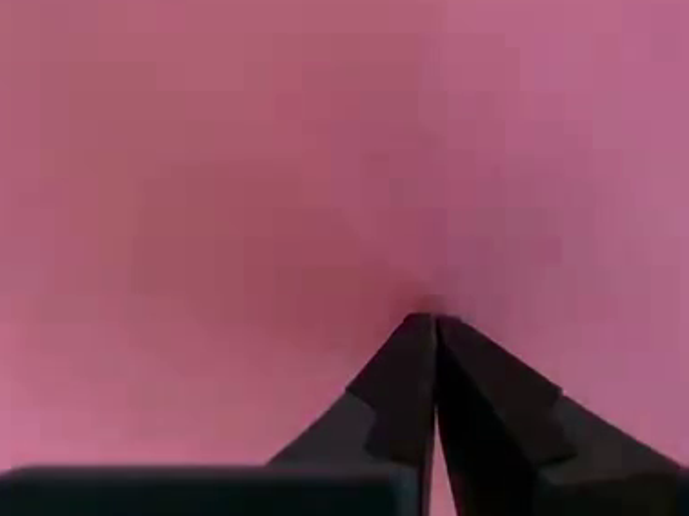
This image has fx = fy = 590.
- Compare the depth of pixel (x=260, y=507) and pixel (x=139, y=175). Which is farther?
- pixel (x=139, y=175)
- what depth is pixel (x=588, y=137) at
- about 90 mm
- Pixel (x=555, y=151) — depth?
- about 91 mm
